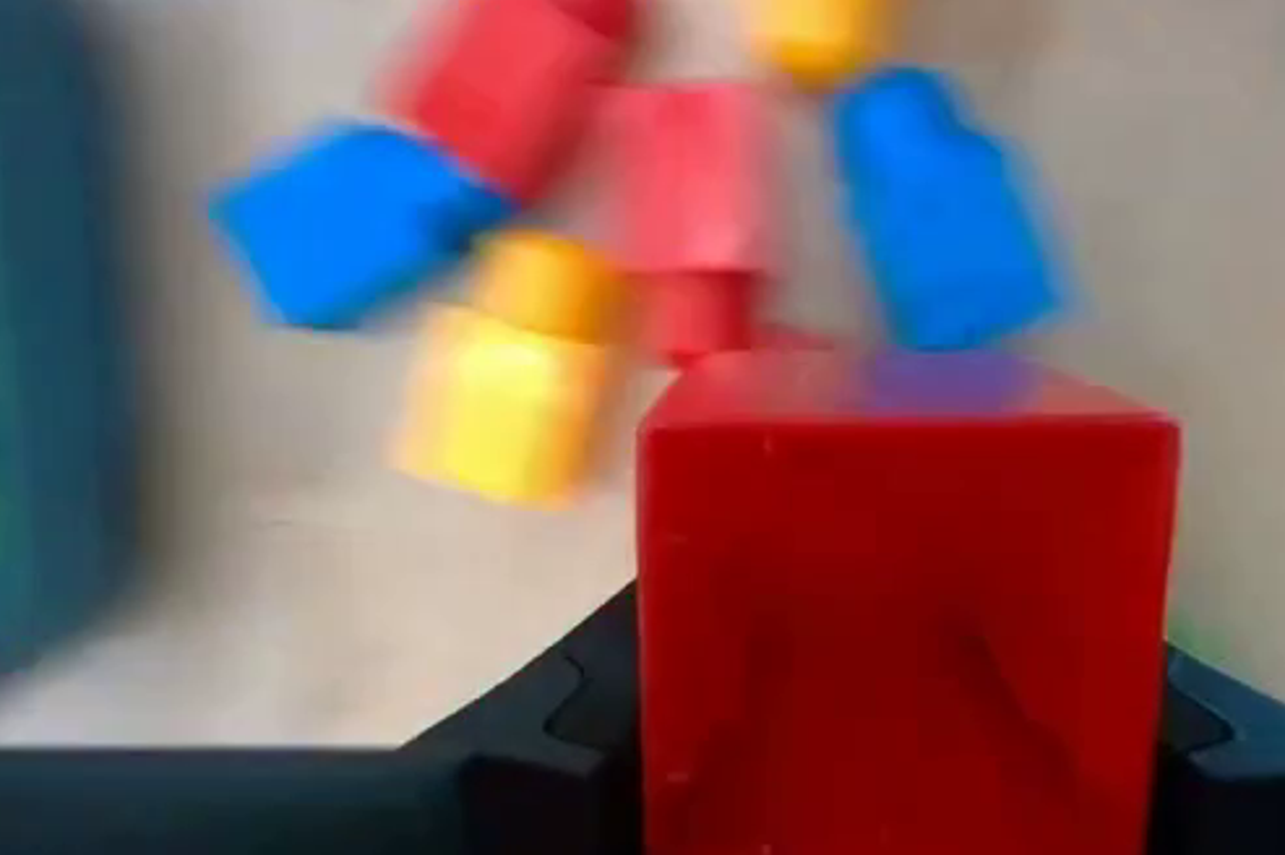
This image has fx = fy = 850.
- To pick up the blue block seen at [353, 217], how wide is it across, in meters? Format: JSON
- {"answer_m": 0.050}
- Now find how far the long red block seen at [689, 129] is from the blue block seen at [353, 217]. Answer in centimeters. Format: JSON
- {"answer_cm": 7.4}
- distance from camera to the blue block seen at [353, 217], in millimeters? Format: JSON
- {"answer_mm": 177}
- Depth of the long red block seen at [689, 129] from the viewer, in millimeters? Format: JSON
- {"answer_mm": 169}
